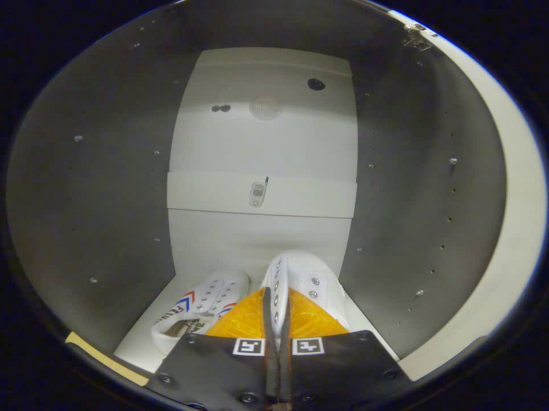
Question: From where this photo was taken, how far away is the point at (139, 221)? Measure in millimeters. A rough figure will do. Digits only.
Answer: 214

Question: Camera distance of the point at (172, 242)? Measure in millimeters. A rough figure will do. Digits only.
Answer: 313

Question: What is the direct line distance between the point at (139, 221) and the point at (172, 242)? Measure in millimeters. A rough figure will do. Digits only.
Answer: 112

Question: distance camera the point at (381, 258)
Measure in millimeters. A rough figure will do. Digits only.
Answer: 224

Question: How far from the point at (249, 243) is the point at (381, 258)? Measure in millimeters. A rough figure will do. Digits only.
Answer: 222

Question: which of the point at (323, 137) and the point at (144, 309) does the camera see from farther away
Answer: point at (323, 137)

